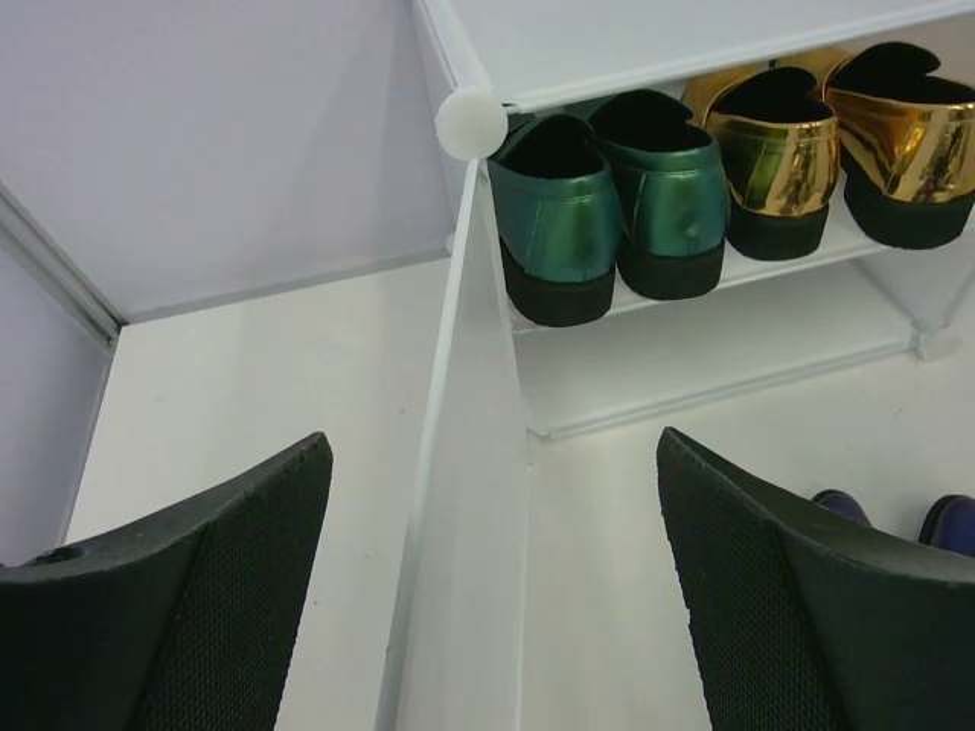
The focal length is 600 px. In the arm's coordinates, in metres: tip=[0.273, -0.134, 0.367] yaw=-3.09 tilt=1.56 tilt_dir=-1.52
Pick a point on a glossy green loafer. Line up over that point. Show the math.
Glossy green loafer: pixel (664, 160)
Going straight down, the gripper lands at: (535, 707)
Gap right in the image ≈ 0.104 m
Gap up in the image ≈ 0.264 m
Image right, in the arm's axes = (cos(yaw), sin(yaw)) = (cos(-3.09), sin(-3.09)) = (-0.999, -0.052)
Image up, in the arm's axes = (-sin(yaw), cos(yaw)) = (0.052, -0.999)
Move = gap right · image right + gap up · image up = 0.104 · (-0.999, -0.052) + 0.264 · (0.052, -0.999) = (-0.090, -0.269) m
Goal = tip + move = (0.273, -0.134) + (-0.090, -0.269) = (0.183, -0.403) m
Distance to move = √((-0.090)² + (-0.269)²) = 0.284 m
Lined up before the move (within 0.02 m)? 0.284 ≥ 0.02, so no
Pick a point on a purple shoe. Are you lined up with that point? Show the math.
Purple shoe: pixel (949, 524)
Going straight down, the gripper lands at: (535, 707)
Gap right in the image ≈ 0.304 m
Gap up in the image ≈ 0.100 m
Image right, in the arm's axes = (cos(yaw), sin(yaw)) = (cos(-3.09), sin(-3.09)) = (-0.999, -0.052)
Image up, in the arm's axes = (-sin(yaw), cos(yaw)) = (0.052, -0.999)
Move = gap right · image right + gap up · image up = 0.304 · (-0.999, -0.052) + 0.100 · (0.052, -0.999) = (-0.298, -0.116) m
Goal = tip + move = (0.273, -0.134) + (-0.298, -0.116) = (-0.025, -0.250) m
Distance to move = √((-0.298)² + (-0.116)²) = 0.320 m
Lined up (within 0.02 m)? 0.320 ≥ 0.02, so no
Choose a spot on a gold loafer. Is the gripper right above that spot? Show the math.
Gold loafer: pixel (777, 133)
Going straight down, the gripper lands at: (535, 707)
Gap right in the image ≈ 0.189 m
Gap up in the image ≈ 0.301 m
Image right, in the arm's axes = (cos(yaw), sin(yaw)) = (cos(-3.09), sin(-3.09)) = (-0.999, -0.052)
Image up, in the arm's axes = (-sin(yaw), cos(yaw)) = (0.052, -0.999)
Move = gap right · image right + gap up · image up = 0.189 · (-0.999, -0.052) + 0.301 · (0.052, -0.999) = (-0.173, -0.311) m
Goal = tip + move = (0.273, -0.134) + (-0.173, -0.311) = (0.100, -0.445) m
Distance to move = √((-0.173)² + (-0.311)²) = 0.356 m
Lined up (within 0.02 m)? 0.356 ≥ 0.02, so no
